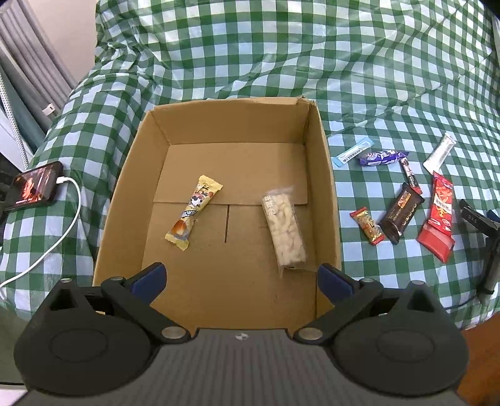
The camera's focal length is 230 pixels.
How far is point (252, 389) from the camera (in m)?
0.039
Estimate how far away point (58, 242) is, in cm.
24.4
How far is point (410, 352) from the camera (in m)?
0.041
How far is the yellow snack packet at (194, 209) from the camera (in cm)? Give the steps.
True size ≈ 11.8 cm
Endpoints: (175, 243), (212, 179)
Size in the image = √((212 - 175)² + (243 - 179)²) = 74 px
Distance from the camera = focal length × true size / size in the image = 230 × 11.8 / 74 = 36.7 cm
